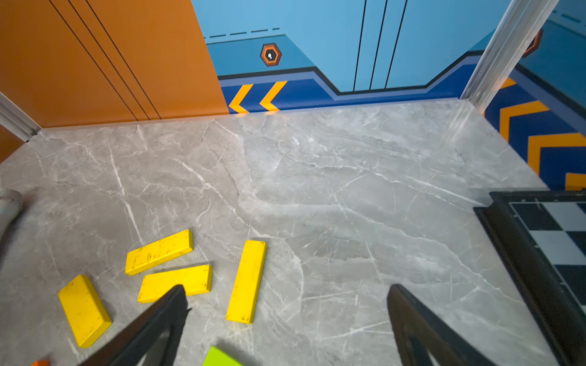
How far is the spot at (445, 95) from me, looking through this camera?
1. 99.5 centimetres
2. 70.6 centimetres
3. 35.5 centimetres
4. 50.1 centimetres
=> 4
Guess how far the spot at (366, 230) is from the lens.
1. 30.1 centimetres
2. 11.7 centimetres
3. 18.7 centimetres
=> 1
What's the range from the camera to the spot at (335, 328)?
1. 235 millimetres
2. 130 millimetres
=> 1
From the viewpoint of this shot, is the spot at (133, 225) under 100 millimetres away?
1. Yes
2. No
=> 2
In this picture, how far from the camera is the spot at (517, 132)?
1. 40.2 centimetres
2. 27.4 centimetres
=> 1
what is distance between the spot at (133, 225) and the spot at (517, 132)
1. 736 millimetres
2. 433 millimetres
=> 1
